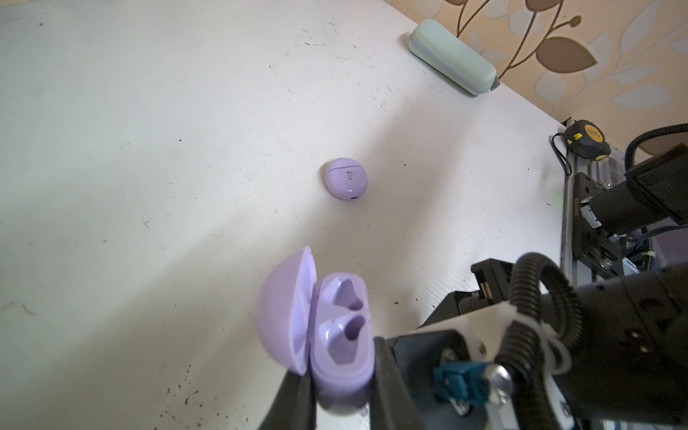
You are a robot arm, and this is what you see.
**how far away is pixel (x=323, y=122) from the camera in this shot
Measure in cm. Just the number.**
32.3

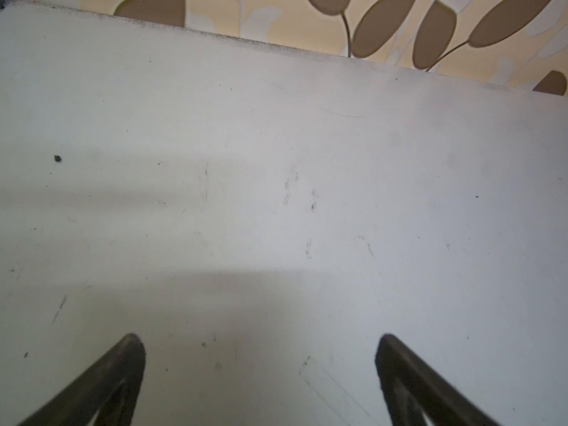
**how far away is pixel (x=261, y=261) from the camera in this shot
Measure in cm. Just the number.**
17.2

